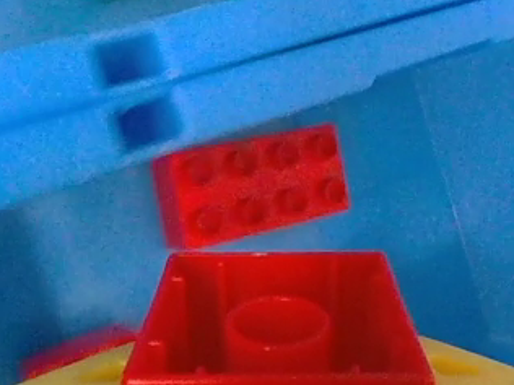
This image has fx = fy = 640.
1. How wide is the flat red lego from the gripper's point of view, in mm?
Something like 31 mm.
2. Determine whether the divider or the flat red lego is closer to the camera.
The nearer one is the divider.
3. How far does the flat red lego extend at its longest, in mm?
About 65 mm, I think.
